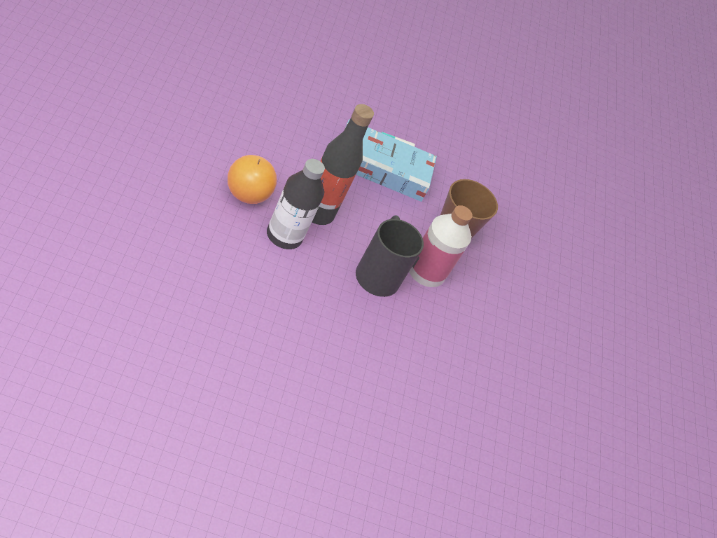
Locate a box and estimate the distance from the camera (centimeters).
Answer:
(396,164), 172.4 centimeters

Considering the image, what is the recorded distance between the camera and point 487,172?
1.85m

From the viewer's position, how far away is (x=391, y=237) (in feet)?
5.17

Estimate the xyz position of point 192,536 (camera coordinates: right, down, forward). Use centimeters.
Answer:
(-20.5, 33.2, 122.8)

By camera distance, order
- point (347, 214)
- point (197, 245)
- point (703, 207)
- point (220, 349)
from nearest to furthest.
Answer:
point (220, 349)
point (197, 245)
point (347, 214)
point (703, 207)

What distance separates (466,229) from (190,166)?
1.505ft

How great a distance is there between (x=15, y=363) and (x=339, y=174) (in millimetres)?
553

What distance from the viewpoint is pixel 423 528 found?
1345mm

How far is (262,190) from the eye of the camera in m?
1.56

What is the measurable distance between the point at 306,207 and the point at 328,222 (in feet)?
0.45

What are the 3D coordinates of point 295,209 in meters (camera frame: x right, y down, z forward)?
(-0.096, -0.090, 1.500)

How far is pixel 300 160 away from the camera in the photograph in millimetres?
1704

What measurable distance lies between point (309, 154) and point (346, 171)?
0.674 feet

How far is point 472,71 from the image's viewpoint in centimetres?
203.9

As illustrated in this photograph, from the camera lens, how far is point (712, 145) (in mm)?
2172

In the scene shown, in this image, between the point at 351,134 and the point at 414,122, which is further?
the point at 414,122

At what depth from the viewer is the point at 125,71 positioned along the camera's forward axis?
5.559 feet

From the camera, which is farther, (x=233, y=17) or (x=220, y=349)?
(x=233, y=17)
